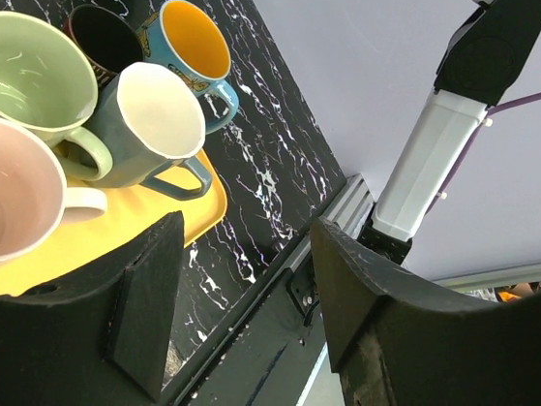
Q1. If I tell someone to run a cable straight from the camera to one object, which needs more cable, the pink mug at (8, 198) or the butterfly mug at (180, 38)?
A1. the butterfly mug

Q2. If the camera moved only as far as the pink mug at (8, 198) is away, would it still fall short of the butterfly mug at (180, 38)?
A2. yes

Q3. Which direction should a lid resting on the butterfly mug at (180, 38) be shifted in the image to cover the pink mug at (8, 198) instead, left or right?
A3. left

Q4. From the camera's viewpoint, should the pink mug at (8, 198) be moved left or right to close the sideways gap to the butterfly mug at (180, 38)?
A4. right

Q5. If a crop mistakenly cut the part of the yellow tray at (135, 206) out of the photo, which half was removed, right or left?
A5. left

